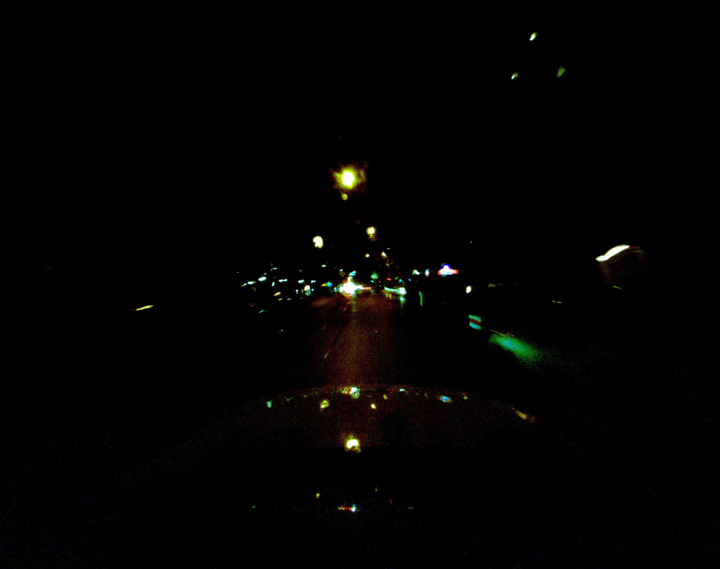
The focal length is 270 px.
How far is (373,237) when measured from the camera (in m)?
40.9

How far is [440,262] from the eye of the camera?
33.0m

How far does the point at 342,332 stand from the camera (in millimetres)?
8463

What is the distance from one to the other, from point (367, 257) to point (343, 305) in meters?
36.2

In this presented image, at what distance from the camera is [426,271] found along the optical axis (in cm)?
4020

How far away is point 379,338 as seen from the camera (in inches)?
291

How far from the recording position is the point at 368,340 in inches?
285

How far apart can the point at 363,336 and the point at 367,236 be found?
131ft

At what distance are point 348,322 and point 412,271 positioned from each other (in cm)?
3266

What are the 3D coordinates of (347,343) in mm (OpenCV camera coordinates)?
(-445, 1549, 7022)

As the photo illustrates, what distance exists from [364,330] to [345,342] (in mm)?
1659

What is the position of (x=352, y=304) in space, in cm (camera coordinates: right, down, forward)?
(-97, 161, 2053)

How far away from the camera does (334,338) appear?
7432 mm

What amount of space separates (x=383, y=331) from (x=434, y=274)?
26.0m

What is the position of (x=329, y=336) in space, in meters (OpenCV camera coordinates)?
(-1.05, 1.55, 7.97)

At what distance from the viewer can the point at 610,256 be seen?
13.7 metres

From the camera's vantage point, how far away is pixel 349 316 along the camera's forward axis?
514 inches

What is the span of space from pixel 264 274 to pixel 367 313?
52.0m
